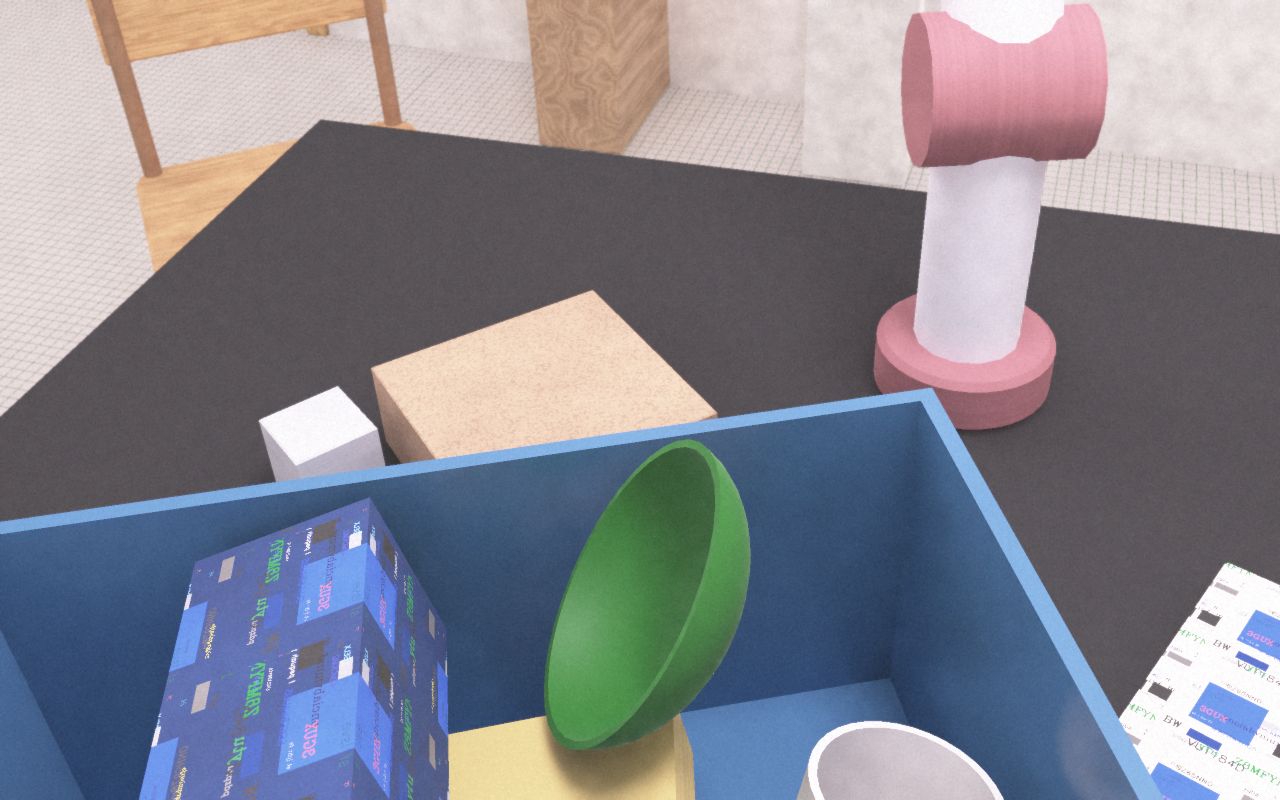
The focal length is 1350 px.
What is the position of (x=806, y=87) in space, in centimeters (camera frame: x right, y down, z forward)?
(34.5, -64.7, 279.6)

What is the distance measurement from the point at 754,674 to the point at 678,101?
2.74 metres

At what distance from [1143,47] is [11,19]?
9.866 ft

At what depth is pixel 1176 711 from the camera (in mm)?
595

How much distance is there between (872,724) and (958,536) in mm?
79

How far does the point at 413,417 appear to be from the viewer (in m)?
0.72

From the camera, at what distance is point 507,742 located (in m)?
0.48

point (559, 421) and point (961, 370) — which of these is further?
point (961, 370)

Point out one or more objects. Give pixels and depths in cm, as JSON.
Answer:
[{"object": "bowl", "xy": [649, 602], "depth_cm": 50.6}]

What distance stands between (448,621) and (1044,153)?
38.0cm

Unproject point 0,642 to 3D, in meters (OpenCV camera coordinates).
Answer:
(-0.247, 0.094, 0.521)

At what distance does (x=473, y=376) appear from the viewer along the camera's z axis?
0.75m

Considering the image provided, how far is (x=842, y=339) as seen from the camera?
2.799ft

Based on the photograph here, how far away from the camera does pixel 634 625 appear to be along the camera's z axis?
505mm

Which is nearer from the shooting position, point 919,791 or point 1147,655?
point 919,791

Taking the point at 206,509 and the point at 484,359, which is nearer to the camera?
the point at 206,509

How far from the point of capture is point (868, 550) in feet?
1.90

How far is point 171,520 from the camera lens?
19.86 inches
